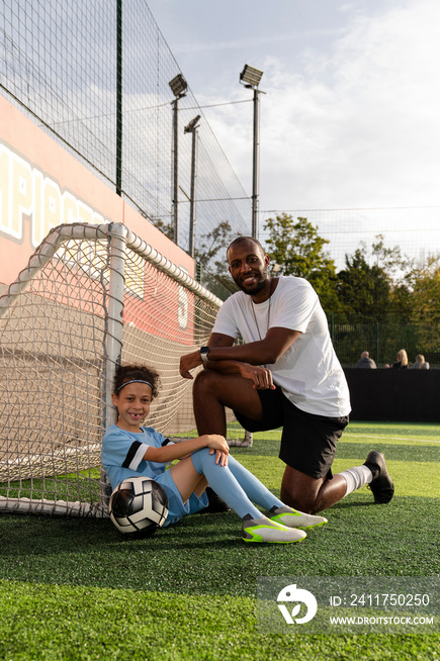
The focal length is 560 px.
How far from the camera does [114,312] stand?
8.41ft

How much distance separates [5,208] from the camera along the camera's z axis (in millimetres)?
3733

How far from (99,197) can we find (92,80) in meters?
1.00

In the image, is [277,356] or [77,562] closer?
[77,562]

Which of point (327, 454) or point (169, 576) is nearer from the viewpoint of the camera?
point (169, 576)

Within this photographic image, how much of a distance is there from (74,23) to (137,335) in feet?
8.59

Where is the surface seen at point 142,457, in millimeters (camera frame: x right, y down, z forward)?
(-304, 495, 2157)

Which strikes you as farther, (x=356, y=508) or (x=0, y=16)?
(x=0, y=16)

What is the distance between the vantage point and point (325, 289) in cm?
2032

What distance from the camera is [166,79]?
7.55 metres

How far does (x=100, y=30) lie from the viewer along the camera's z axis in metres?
5.20

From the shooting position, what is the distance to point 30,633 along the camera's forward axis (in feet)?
4.06

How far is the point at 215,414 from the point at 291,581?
3.48ft

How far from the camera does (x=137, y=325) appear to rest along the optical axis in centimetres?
460

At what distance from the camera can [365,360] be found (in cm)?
1267

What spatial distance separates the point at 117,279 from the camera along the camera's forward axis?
2601mm

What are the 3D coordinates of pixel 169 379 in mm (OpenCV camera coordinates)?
(-485, 470, 5310)

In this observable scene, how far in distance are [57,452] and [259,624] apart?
6.08 ft

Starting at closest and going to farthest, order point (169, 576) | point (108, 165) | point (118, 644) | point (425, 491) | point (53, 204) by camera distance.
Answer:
point (118, 644)
point (169, 576)
point (425, 491)
point (53, 204)
point (108, 165)

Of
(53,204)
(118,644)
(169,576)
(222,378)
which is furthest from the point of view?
(53,204)

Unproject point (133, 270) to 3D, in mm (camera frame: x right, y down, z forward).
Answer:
(-500, -345, 3191)

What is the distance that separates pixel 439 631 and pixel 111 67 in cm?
556

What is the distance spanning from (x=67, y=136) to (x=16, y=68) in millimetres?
835
